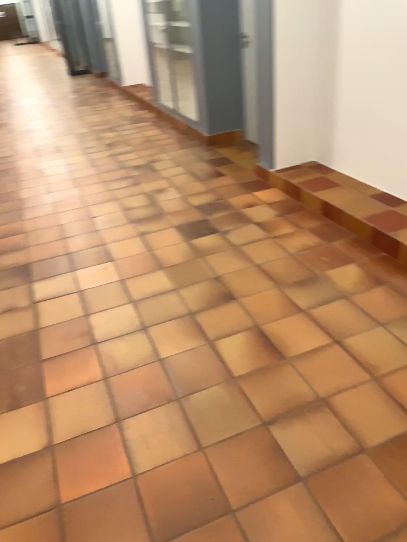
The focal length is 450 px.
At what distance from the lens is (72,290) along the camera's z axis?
8.45 ft

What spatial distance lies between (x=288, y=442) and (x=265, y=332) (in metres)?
0.61

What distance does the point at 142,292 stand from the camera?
8.22 ft

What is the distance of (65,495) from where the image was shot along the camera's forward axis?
1491mm

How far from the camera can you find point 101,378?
1.95m

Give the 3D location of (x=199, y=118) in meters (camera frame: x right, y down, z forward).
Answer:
(-0.03, -1.55, 4.76)

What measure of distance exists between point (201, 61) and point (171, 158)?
0.98 metres

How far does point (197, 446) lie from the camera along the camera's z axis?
1608mm

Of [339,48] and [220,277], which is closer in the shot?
[220,277]

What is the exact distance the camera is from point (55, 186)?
4160 mm

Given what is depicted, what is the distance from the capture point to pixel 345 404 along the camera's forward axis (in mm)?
1707

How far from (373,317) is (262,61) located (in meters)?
2.30

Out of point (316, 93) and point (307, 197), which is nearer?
point (307, 197)

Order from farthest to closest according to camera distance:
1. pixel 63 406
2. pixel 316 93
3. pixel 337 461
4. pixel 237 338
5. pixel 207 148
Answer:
pixel 207 148, pixel 316 93, pixel 237 338, pixel 63 406, pixel 337 461

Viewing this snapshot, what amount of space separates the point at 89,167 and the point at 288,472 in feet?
12.4

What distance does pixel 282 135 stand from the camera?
3.54 m

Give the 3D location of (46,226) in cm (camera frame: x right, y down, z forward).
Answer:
(-117, -29, 340)

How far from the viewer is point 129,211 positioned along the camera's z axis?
350 cm

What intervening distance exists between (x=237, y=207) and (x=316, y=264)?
3.21ft

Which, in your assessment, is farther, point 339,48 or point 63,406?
point 339,48

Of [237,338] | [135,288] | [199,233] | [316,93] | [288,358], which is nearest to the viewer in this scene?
[288,358]

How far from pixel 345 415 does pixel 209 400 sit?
1.69 ft

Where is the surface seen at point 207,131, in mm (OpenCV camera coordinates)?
(55, -1431, 4824)
